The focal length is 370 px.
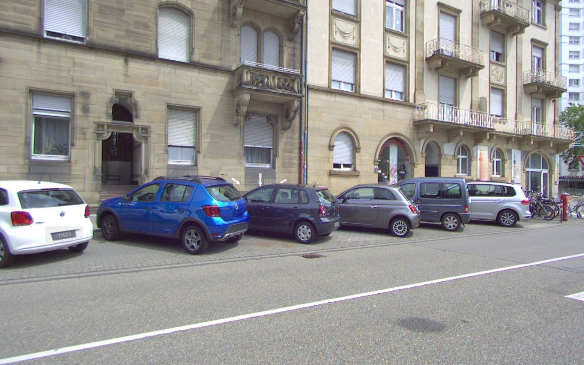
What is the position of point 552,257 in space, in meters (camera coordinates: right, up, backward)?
(5.44, -1.52, -7.89)

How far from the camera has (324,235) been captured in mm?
10606

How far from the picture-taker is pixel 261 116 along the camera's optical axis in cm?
1593

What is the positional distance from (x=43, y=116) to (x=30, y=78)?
1.32m

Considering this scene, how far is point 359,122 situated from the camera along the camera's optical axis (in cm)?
1848

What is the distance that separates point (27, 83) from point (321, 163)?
1147 centimetres

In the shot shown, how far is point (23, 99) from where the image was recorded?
11.3 meters

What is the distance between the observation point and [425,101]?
780 inches

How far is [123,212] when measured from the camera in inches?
349

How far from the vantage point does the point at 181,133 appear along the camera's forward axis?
46.4 feet

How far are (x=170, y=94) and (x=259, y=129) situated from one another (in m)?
3.94

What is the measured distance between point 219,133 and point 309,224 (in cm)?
662

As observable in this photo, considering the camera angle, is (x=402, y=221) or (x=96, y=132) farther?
(x=96, y=132)

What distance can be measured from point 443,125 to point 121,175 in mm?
17206

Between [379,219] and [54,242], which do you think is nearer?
[54,242]

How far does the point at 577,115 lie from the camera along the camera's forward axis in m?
66.8

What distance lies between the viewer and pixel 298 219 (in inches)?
388

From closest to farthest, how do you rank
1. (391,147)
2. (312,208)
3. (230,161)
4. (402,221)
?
(312,208)
(402,221)
(230,161)
(391,147)

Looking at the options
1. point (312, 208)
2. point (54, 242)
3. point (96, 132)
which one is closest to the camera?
point (54, 242)

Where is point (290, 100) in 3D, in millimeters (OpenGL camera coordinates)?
(-75, 3295, -15431)

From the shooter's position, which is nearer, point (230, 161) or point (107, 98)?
point (107, 98)

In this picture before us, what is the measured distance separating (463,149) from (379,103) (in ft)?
25.7

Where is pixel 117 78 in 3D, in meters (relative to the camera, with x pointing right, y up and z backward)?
(-6.05, 3.45, -12.72)
